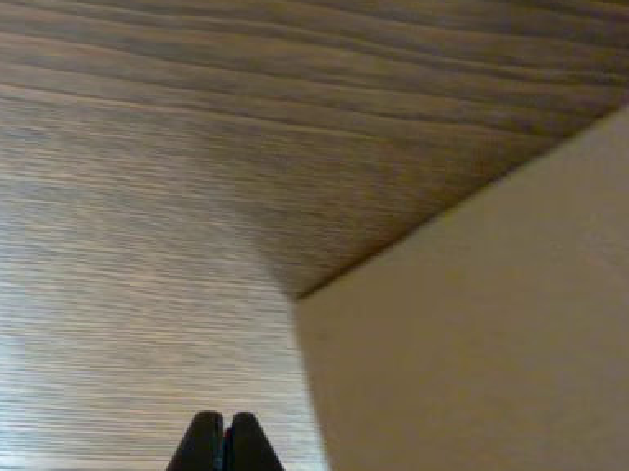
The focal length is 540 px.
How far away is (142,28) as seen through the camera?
5.32 inches

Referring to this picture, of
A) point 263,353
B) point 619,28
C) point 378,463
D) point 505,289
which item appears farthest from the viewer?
point 263,353

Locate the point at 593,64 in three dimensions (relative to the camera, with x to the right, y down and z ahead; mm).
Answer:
(75, -47, 159)

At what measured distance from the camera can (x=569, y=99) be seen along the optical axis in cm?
16.2

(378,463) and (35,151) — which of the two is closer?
(378,463)

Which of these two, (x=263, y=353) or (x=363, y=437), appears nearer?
(x=363, y=437)

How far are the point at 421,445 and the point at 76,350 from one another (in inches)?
4.77

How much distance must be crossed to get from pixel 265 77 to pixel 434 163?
0.056 meters

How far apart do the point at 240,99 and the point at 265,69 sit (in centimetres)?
1.0

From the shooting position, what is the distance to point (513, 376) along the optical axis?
0.378 ft

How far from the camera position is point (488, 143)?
164mm

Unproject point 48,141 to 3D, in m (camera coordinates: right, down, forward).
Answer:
(-0.076, -0.027, 0.143)

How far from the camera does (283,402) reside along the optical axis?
0.198m

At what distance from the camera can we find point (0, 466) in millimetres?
193

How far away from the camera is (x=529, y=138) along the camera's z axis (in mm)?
166

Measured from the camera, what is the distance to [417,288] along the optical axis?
151 millimetres

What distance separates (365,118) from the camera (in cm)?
15.5

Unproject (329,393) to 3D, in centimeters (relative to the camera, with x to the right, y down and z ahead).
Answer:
(0.3, 4.0, 13.7)

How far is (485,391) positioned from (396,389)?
20mm

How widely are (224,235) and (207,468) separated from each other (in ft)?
0.334

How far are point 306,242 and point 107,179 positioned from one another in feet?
0.209

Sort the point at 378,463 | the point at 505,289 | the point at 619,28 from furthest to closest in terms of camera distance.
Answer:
1. the point at 619,28
2. the point at 505,289
3. the point at 378,463
